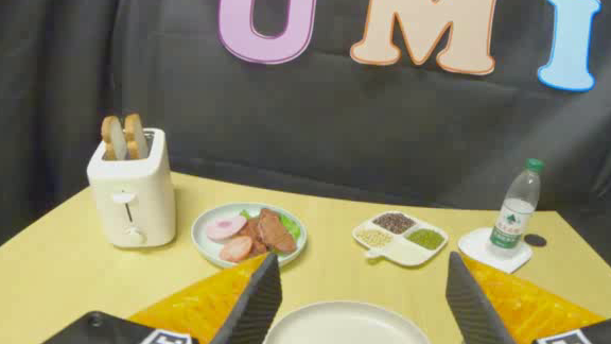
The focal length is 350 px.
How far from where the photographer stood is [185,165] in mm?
1009

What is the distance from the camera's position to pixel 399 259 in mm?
590

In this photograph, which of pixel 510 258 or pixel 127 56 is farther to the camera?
pixel 127 56

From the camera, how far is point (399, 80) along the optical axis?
80.5cm

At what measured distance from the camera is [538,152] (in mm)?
786

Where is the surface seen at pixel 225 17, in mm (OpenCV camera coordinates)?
(-230, -451, 818)

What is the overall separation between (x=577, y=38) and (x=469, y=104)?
39.5 cm

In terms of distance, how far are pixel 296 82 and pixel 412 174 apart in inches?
16.22

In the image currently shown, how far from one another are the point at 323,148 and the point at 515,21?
2.095 ft

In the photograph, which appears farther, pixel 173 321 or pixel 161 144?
pixel 161 144

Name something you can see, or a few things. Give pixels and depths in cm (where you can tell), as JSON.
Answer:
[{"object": "water bottle", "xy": [517, 209]}, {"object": "small divided dish", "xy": [401, 237], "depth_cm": 65.7}, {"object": "white toaster", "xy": [133, 203], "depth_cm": 49.6}]

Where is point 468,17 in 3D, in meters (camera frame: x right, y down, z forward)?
(0.391, -0.435, 0.707)

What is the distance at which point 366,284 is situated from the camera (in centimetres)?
54.0

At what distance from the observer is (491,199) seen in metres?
0.865

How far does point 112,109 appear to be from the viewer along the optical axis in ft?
3.097

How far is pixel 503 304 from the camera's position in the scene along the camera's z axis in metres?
0.092

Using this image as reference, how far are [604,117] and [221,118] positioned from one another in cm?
107.4

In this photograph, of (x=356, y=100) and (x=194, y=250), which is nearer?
(x=194, y=250)
